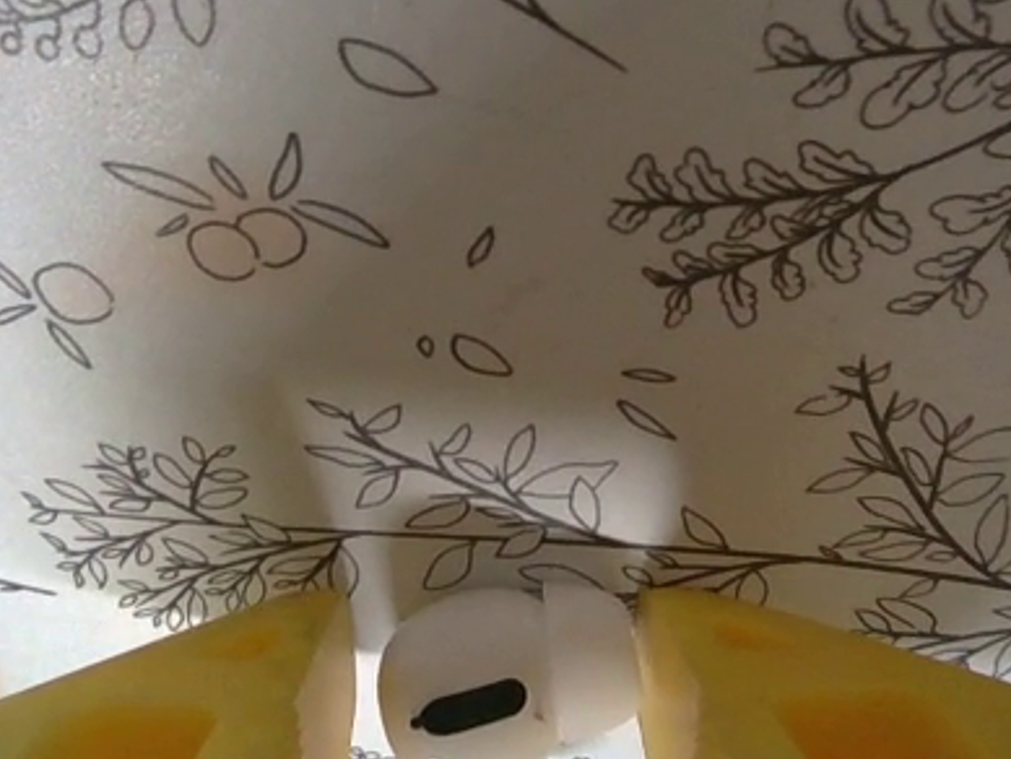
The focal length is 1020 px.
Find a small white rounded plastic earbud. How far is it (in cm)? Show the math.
Pixel: (495, 677)
Edge pixels: (395, 633), (608, 729)
Span in pixels = √((608 - 395)² + (729 - 633)²) = 234 px
Actual span ≈ 2.1 cm
Depth = focal length × actual span / span in pixels = 1020 × 2.1 / 234 = 9.2 cm
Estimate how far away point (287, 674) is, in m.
0.073
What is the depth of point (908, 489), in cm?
8.2
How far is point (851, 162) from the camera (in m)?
0.066
